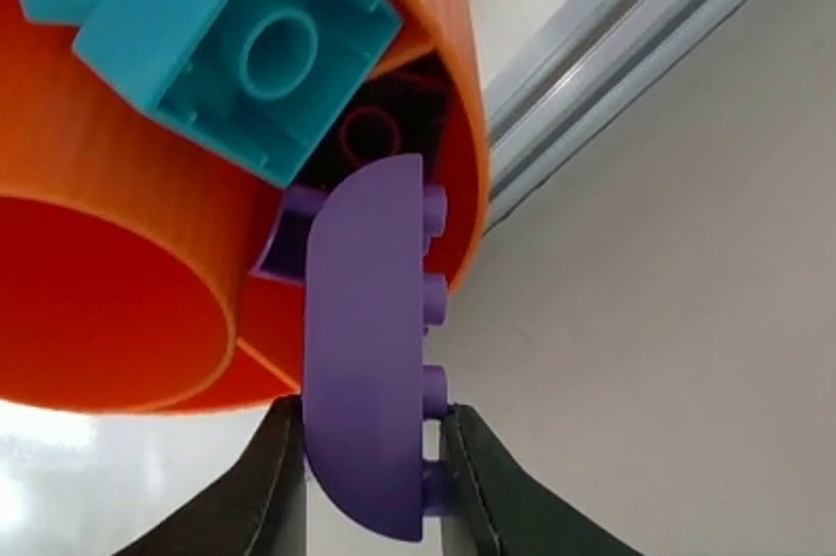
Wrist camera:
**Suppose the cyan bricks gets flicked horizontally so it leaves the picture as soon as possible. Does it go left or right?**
left

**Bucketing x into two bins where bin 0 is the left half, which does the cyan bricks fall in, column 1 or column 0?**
column 0

